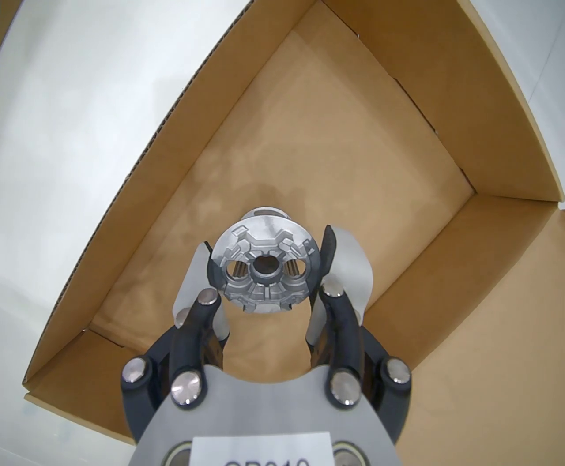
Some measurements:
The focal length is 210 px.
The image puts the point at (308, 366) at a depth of 8.5 in.
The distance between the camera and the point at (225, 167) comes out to 5.9 in.
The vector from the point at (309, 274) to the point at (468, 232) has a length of 6.3 in.
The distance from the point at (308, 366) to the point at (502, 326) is 6.5 in.
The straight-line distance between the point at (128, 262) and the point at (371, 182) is 7.8 in.
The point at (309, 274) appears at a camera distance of 4.2 in.
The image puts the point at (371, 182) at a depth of 6.6 in.
